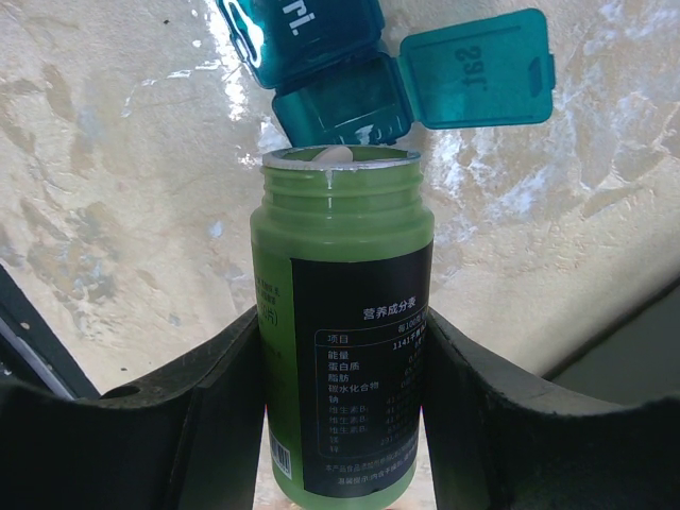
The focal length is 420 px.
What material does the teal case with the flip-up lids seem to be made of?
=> It seems to be made of translucent plastic.
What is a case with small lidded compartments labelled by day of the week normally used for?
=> It is normally used for sorting pills or supplements by day.
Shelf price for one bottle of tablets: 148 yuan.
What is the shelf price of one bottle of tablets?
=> One bottle costs 148 yuan.
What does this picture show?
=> A gripper's dark fingers are around an open green bottle with a black label, next to a teal case with an open lid on a mottled pale surface.
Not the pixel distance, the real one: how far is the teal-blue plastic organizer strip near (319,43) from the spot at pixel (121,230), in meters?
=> 0.124
